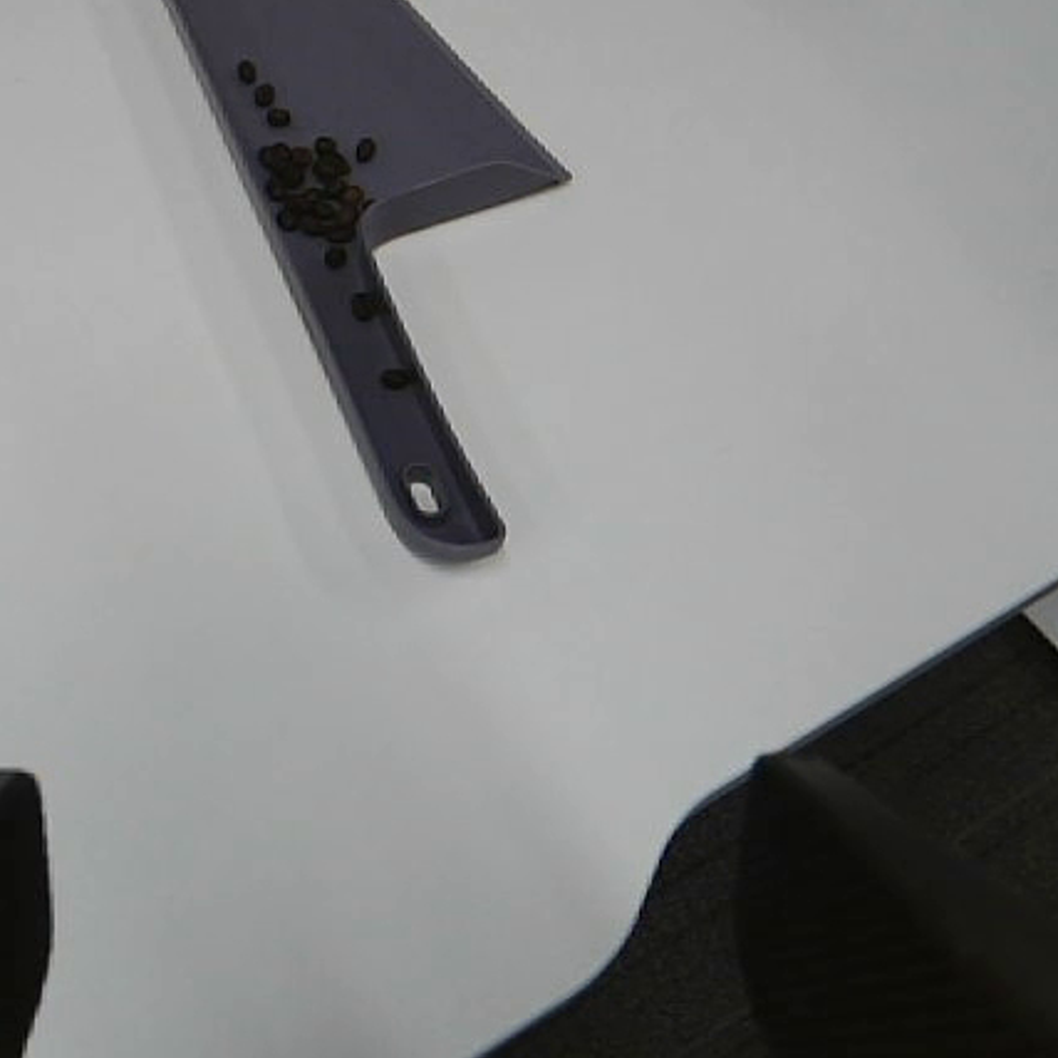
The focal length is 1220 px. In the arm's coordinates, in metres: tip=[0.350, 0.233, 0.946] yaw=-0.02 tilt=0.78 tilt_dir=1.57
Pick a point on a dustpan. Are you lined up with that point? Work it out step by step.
Dustpan: pixel (417, 125)
Going straight down, the gripper lands at: (379, 992)
Gap right in the picture ≈ 0.011 m
Gap up in the picture ≈ 0.299 m
Picture right, in the arm's axes = (cos(yaw), sin(yaw)) = (cos(-0.02), sin(-0.02)) = (1.000, -0.020)
Picture up, in the arm's axes = (-sin(yaw), cos(yaw)) = (0.020, 1.000)
Move = gap right × picture right + gap up × picture up = 0.011 × (1.000, -0.020) + 0.299 × (0.020, 1.000) = (0.017, 0.299) m
Target = tip + move = (0.350, 0.233) + (0.017, 0.299) = (0.367, 0.532) m
Length of the move = √(0.017² + 0.299²) = 0.299 m
Lined up (within 0.02 m)? 0.299 ≥ 0.02, so no
